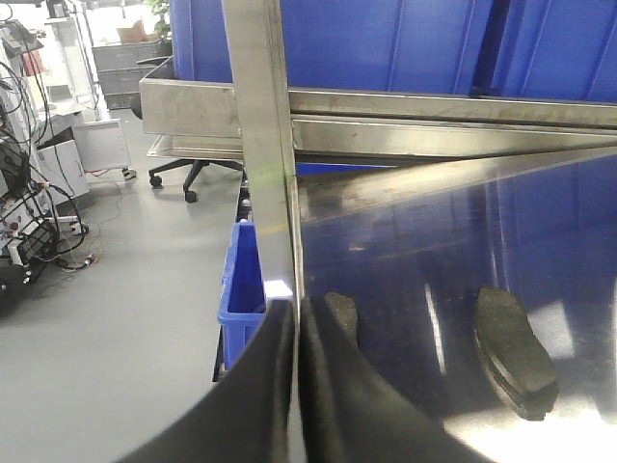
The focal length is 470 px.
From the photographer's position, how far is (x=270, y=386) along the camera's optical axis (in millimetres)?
79

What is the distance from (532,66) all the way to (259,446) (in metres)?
0.727

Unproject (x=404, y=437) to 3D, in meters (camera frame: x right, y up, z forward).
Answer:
(0.014, -0.030, 0.064)

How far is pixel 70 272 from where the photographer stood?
6.640 ft

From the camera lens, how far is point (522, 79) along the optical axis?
674 mm

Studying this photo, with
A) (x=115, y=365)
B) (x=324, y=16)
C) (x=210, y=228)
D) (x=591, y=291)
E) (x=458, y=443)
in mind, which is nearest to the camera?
(x=458, y=443)

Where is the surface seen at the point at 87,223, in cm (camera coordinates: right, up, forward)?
(-108.2, -6.2, 246.2)

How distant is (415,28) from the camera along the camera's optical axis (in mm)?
675

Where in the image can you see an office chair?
(193, 174)

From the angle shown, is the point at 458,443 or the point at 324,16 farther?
the point at 324,16

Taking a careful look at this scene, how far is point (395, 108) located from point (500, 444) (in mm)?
465

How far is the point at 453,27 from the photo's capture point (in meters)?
0.676

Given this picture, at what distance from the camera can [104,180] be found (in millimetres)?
3004

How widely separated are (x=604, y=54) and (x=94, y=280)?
186.5 cm

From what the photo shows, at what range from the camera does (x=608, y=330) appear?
0.317 m

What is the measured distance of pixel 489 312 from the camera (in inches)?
13.10

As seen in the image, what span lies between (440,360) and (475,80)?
538 mm

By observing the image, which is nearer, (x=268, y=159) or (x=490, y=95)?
(x=268, y=159)
